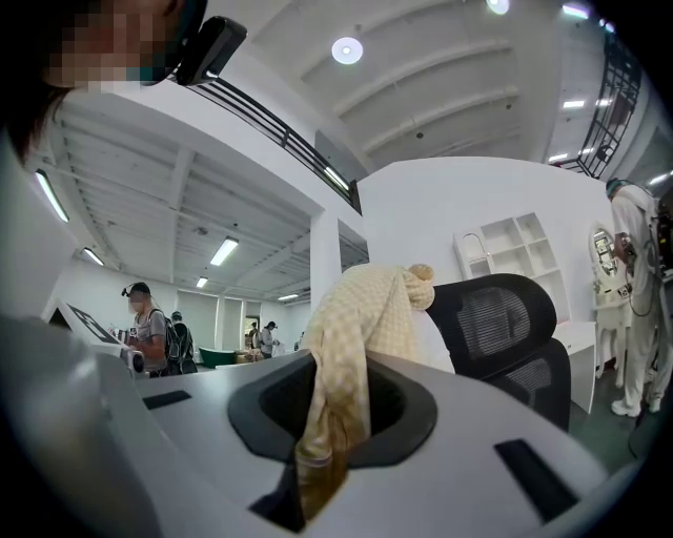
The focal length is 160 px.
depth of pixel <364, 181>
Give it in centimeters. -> 275.4cm
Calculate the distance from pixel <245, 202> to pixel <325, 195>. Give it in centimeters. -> 100.8cm
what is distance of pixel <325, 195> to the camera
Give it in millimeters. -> 1743mm
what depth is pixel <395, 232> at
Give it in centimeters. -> 211.9cm
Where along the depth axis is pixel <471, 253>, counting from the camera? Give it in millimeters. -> 1284mm
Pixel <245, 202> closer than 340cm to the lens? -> yes
